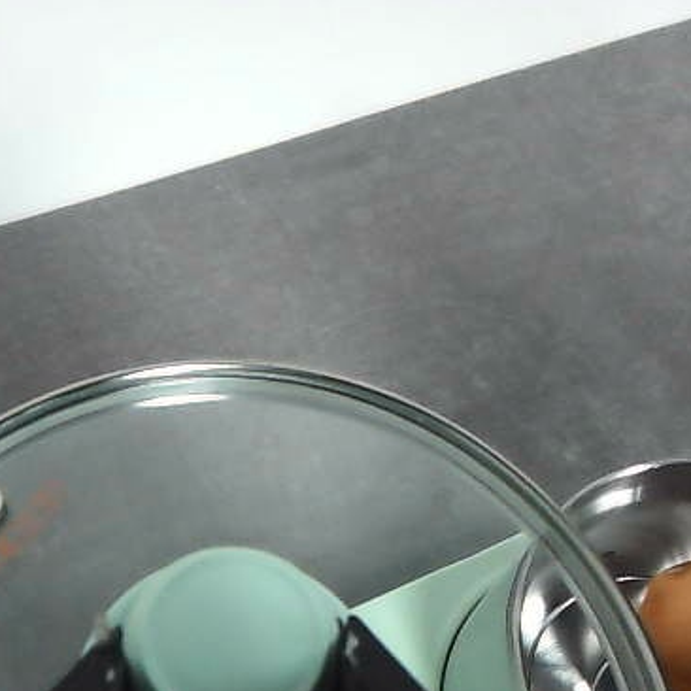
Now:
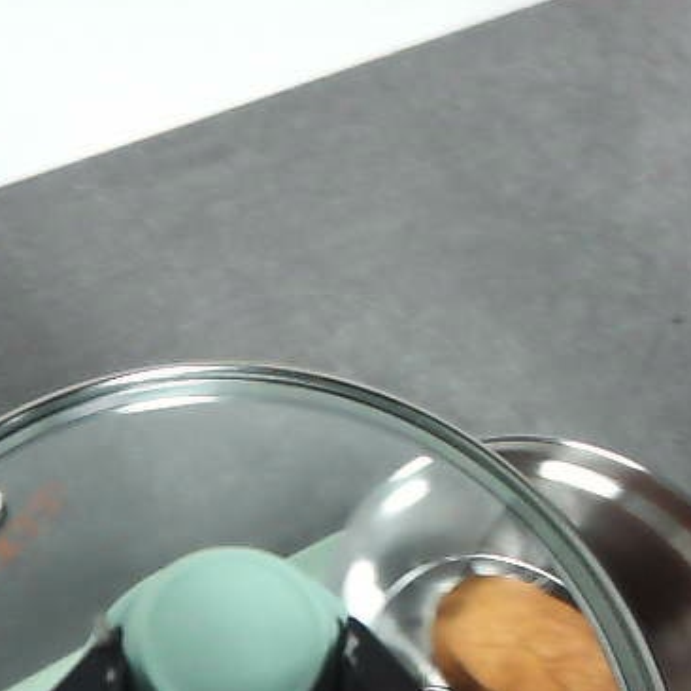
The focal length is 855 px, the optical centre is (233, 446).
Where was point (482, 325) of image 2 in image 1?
[622, 346]
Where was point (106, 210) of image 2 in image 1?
[244, 211]
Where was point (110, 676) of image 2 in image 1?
on the gripper
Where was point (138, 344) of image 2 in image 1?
[276, 346]
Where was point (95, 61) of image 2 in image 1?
[248, 63]
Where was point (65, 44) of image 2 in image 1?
[223, 45]
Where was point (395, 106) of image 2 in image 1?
[532, 121]
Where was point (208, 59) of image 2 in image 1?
[354, 66]
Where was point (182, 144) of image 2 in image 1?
[318, 149]
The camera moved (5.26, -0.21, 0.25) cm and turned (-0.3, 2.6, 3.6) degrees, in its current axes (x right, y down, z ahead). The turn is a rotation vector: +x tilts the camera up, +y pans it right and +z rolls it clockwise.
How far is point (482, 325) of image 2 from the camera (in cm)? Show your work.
Match in image 1: (622, 346)
Lens distortion: small
Corrected for the turn = (622, 346) rotated by (0.3, -2.6, -3.6) degrees = (569, 321)
Parallax in x = 569 - 482 = 87 px
Pixels from centre = 569 - 233 = 336 px
Depth = (focal length × move right - pixels from centre × move ahead) / parallax = (855 × 5.26 - 336 × 0.25) / 87 = (4497.3 - 84) / 87 = 4413.3 / 87 = 50.7 cm
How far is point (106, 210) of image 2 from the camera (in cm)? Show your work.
Match in image 1: (244, 211)
Lens distortion: small
Corrected for the turn = (244, 211) rotated by (0.3, -2.6, -3.6) degrees = (190, 207)
Parallax in x = 190 - 106 = 84 px
Pixels from centre = 190 - 233 = -43 px
Depth = (focal length × move right - pixels from centre × move ahead) / parallax = (855 × 5.26 - (-43) × 0.25) / 84 = (4497.3 - (-10.75)) / 84 = 4508.05 / 84 = 53.7 cm
